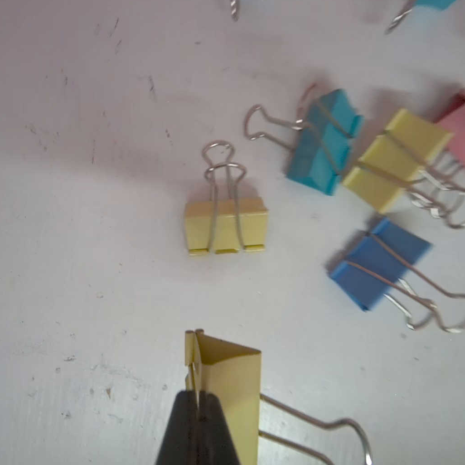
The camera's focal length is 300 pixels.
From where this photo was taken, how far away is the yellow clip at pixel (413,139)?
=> 174 millimeters
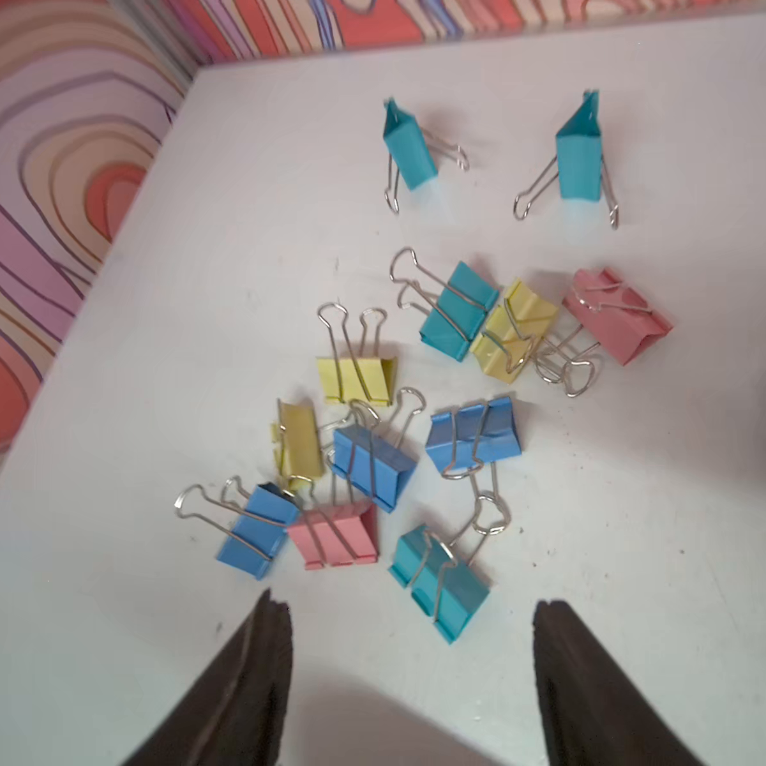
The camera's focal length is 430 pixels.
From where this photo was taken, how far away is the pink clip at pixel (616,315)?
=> 235 millimeters
